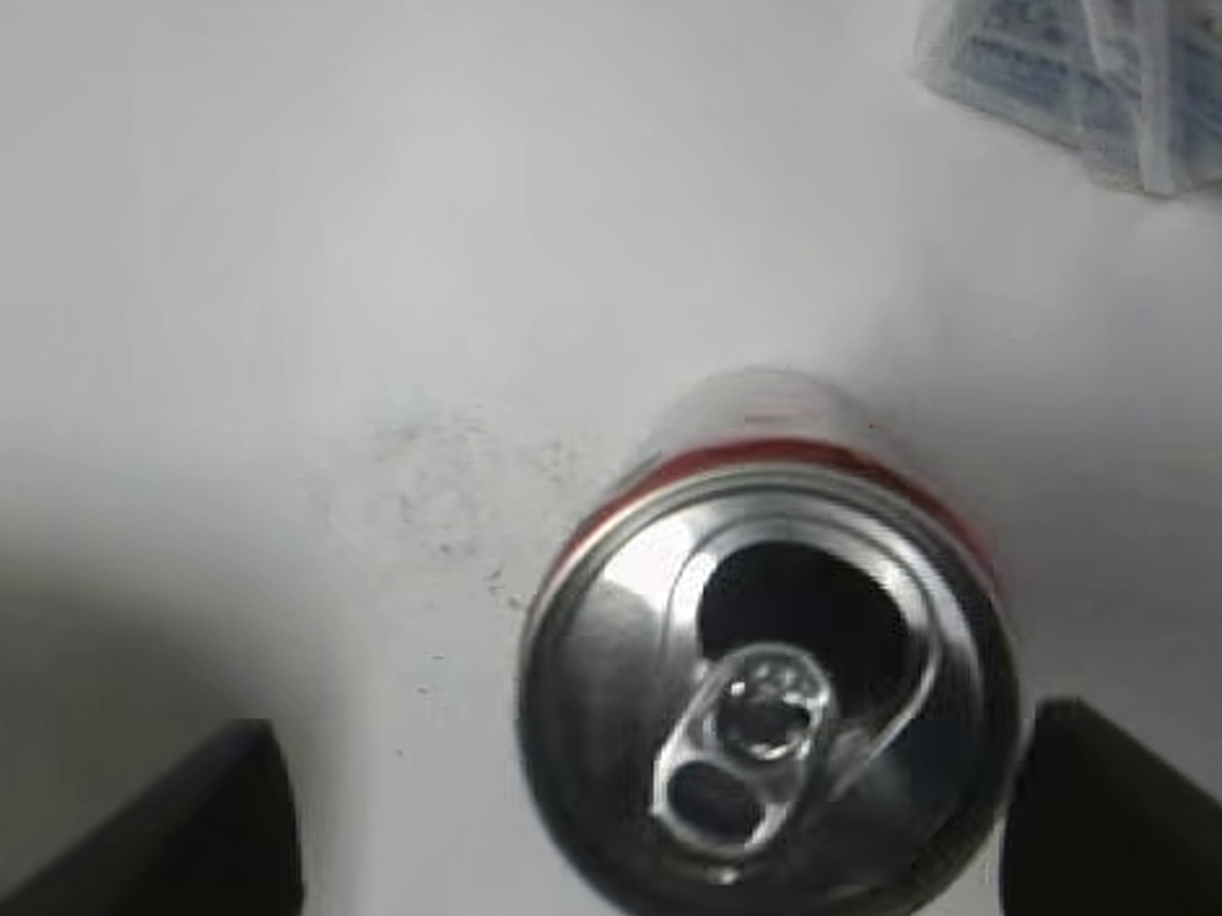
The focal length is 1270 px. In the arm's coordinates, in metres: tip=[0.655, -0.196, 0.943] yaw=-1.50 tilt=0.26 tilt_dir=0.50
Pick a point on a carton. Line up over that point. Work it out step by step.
Carton: at (1181, 60)
Where the gripper would land: (667, 757)
Gap right in the picture ≈ 0.068 m
Gap up in the picture ≈ 0.081 m
Picture right, in the arm's axes = (cos(yaw), sin(yaw)) = (cos(-1.50), sin(-1.50)) = (0.071, -0.997)
Picture up, in the arm's axes = (-sin(yaw), cos(yaw)) = (0.997, 0.071)
Move = gap right * picture right + gap up * picture up = 0.068 * (0.071, -0.997) + 0.081 * (0.997, 0.071) = (0.086, -0.062) m
Target = tip + move = (0.655, -0.196) + (0.086, -0.062) = (0.741, -0.258) m
Distance to move = sqrt(0.086^2 + (-0.062)^2) = 0.106 m
Lined up before the move (within 0.02 m)? 0.106 >= 0.02, so no
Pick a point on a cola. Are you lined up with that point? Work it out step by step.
Cola: at (771, 725)
Where the gripper would land: (667, 757)
Gap right in the picture ≈ 0.011 m
Gap up in the picture ≈ 0.004 m
Picture right, in the arm's axes = (cos(yaw), sin(yaw)) = (cos(-1.50), sin(-1.50)) = (0.071, -0.997)
Picture up, in the arm's axes = (-sin(yaw), cos(yaw)) = (0.997, 0.071)
Move = gap right * picture right + gap up * picture up = 0.011 * (0.071, -0.997) + 0.004 * (0.997, 0.071) = (0.005, -0.011) m
Target = tip + move = (0.655, -0.196) + (0.005, -0.011) = (0.660, -0.207) m
Distance to move = sqrt(0.005^2 + (-0.011)^2) = 0.012 m
Lined up (within 0.02 m)? 0.012 < 0.02, so yes
